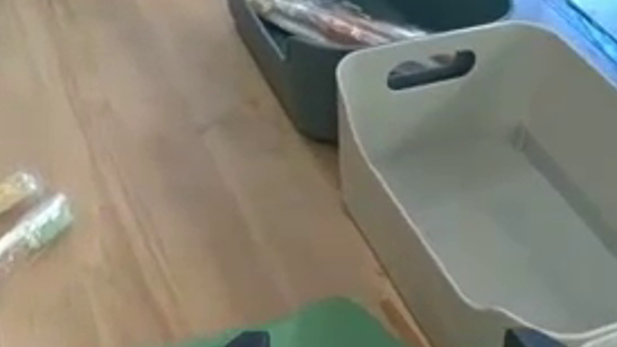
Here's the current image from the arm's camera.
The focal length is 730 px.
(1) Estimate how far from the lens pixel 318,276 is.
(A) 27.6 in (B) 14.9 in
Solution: B
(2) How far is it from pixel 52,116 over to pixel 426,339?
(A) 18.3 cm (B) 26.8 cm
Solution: B
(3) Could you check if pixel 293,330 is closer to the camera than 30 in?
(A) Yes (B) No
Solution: A
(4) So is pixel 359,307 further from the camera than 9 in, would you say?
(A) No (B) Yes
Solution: B
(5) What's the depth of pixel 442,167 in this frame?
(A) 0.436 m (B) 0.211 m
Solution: A
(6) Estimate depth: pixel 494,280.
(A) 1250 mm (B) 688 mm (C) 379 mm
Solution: C
